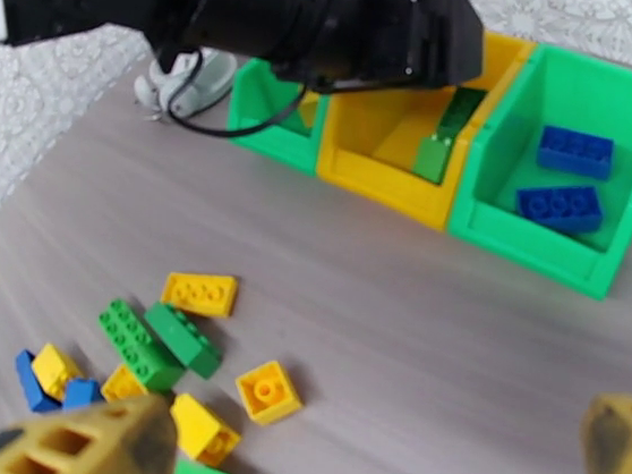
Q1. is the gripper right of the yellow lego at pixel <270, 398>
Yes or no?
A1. Yes.

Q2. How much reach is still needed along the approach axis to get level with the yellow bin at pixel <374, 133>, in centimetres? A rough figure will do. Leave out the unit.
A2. 34

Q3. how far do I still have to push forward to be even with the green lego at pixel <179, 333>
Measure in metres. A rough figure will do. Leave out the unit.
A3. 0.17

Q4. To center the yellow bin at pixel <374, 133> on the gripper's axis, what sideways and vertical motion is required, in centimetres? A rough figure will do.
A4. left 1 and down 6

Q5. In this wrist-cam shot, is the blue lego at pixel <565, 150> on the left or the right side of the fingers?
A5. right

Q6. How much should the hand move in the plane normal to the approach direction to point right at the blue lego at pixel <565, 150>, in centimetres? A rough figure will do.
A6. right 15 and down 5

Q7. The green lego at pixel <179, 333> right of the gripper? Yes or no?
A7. No.

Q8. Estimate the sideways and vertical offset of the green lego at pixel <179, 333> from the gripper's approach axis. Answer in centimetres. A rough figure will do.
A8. left 15 and down 15

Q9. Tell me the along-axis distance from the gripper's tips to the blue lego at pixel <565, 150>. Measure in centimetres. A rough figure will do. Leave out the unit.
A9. 29

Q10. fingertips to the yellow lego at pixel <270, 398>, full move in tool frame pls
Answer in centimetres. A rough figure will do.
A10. left 8, down 16 and forward 13

